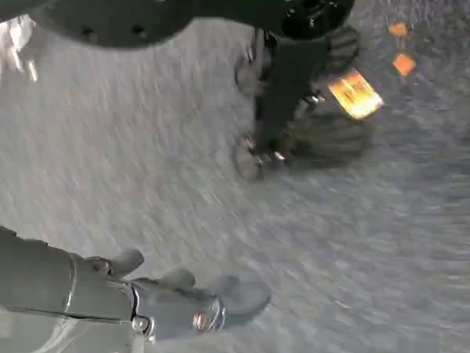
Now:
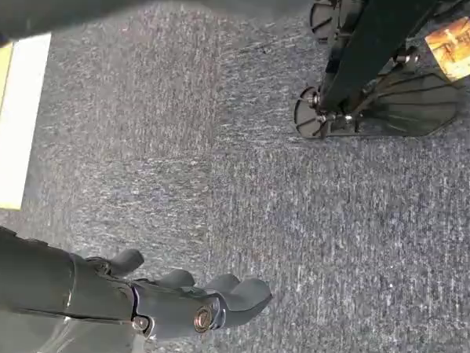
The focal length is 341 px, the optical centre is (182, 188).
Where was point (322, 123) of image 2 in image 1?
[259, 165]
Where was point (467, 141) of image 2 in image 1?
[378, 167]
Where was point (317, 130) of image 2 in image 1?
[255, 171]
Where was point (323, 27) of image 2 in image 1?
[247, 85]
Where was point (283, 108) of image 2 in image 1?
[223, 156]
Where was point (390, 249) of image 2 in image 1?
[337, 271]
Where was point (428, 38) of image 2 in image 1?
[331, 88]
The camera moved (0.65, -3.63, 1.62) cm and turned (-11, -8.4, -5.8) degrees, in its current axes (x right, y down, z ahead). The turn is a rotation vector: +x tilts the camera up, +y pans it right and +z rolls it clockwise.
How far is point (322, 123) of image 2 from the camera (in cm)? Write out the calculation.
Match in image 1: (259, 165)
Lens distortion: small
Without the rotation = (259, 165) rotated by (11, 8.4, 5.8) degrees = (323, 106)
Disparity in y = 106 − 123 = -17 px
Pixels from centre = 106 − 188 = -82 px
Depth = (focal length × move down − pixels from centre × move ahead) ÷ disparity = (341 × (-3.63) − (-82) × 1.62) ÷ (-17) = (-1237.83 − (-132.84)) ÷ (-17) = -1104.99 ÷ (-17) = 65.0 cm
